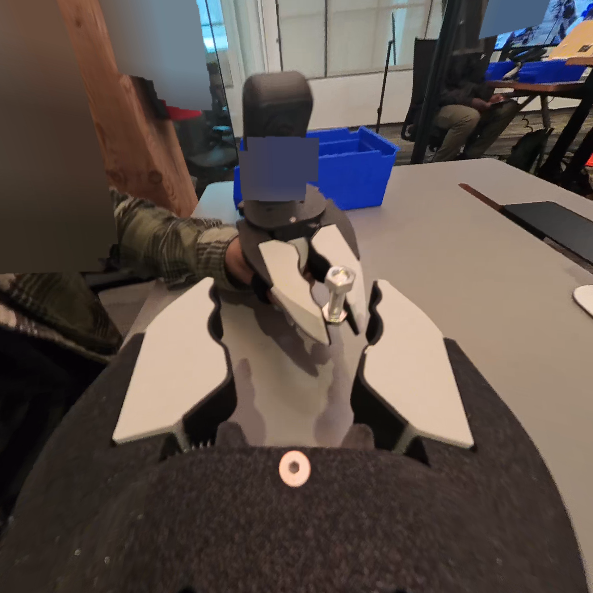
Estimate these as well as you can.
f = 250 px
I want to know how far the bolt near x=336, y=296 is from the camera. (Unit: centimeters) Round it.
15 centimeters
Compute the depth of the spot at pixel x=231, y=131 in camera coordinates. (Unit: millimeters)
2263 millimeters
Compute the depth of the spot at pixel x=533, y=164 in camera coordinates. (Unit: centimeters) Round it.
210 centimeters
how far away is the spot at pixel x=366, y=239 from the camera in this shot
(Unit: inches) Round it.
16 inches
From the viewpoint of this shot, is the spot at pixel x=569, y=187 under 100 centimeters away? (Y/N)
N
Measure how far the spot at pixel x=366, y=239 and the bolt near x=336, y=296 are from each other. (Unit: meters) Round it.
0.29 meters
